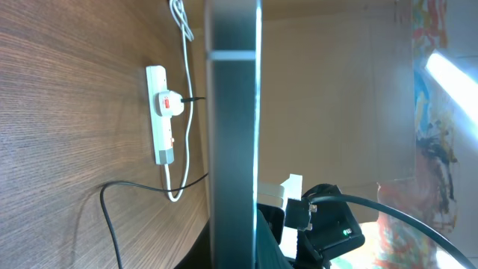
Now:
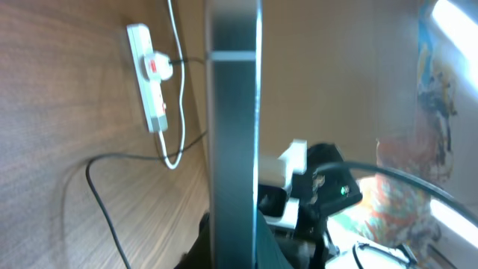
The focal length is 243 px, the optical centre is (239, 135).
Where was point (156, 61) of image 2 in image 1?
[169, 98]
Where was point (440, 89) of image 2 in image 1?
[438, 136]
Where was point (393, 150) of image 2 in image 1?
[395, 195]
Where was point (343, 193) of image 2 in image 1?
[345, 233]
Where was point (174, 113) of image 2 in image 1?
[180, 148]
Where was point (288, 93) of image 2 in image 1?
[291, 133]
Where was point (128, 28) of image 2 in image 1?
[147, 68]
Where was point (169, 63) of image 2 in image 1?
[181, 100]
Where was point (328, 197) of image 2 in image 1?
[331, 240]
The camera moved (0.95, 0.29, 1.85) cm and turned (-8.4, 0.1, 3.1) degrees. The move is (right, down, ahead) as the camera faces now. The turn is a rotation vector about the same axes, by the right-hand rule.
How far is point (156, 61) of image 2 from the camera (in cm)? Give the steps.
Match in image 1: (169, 98)
Lens distortion: small
With the camera's turn undone = (169, 98) rotated by (8.4, -0.1, -3.1) degrees = (163, 64)
Parallax in x = 163 - 156 = 7 px, too small to triangulate
Depth: about 43.8 cm
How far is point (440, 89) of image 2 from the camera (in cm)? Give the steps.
Match in image 1: (438, 136)
Lens distortion: small
With the camera's turn undone = (438, 136) rotated by (8.4, -0.1, -3.1) degrees = (439, 89)
Parallax in x = 439 - 440 = -1 px, too small to triangulate
Depth: about 232.2 cm
